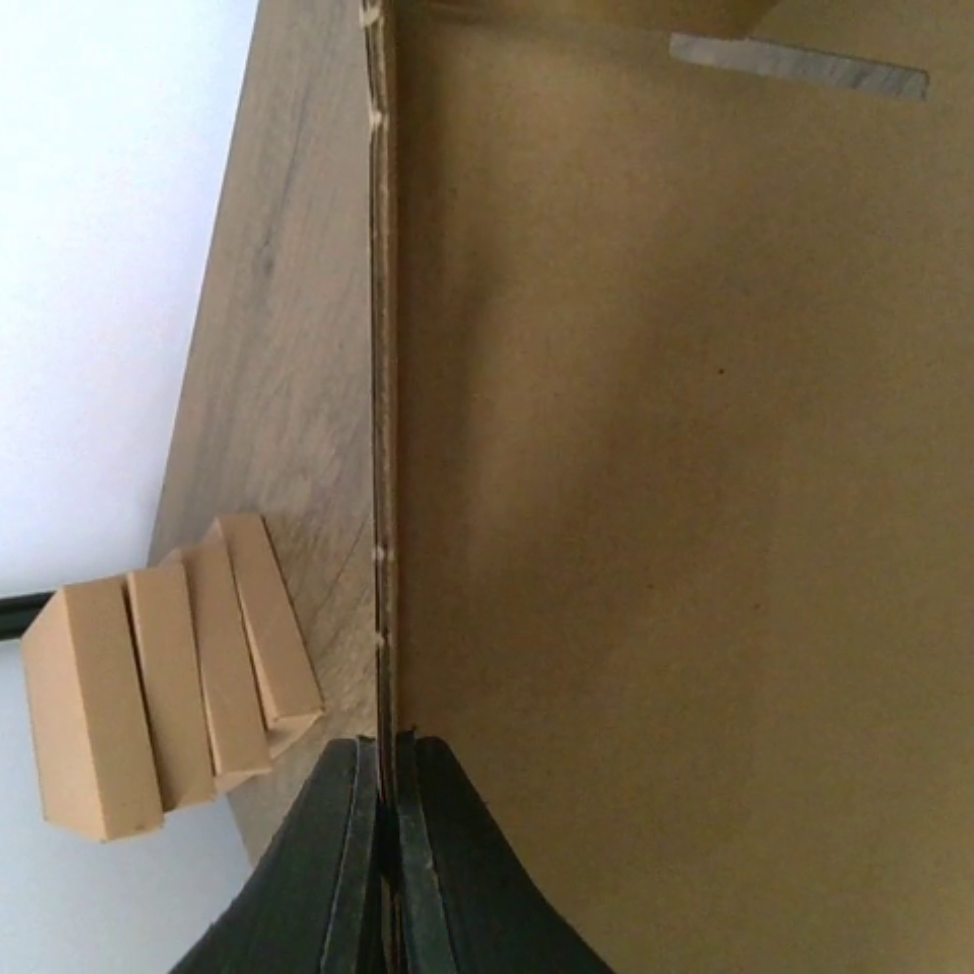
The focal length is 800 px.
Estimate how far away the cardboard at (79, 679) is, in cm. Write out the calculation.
Physical span ≈ 12.6 cm
Opposite edges: (64, 590), (107, 838)
Span in the image = √((107 − 64)² + (838 − 590)²) = 252 px
Depth = focal length × physical span ÷ span in the image = 800 × 12.6 ÷ 252 = 40.0 cm
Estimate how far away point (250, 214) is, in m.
0.494
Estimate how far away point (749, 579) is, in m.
0.118
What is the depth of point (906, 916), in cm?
13.6
